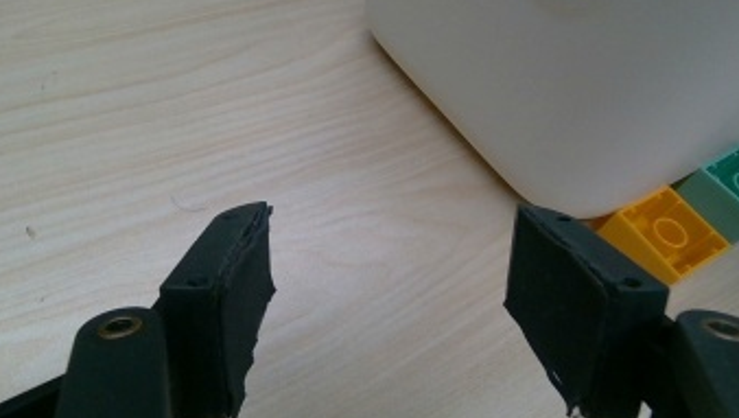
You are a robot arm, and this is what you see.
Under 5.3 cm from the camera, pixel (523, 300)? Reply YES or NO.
NO
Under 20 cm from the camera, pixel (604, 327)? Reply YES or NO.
YES
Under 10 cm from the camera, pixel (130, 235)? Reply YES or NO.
NO
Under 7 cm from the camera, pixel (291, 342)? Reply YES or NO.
NO
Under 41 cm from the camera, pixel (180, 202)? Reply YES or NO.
YES
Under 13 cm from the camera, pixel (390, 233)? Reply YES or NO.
NO
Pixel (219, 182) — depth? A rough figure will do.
around 19 cm
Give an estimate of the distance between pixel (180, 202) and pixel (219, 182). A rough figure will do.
around 2 cm
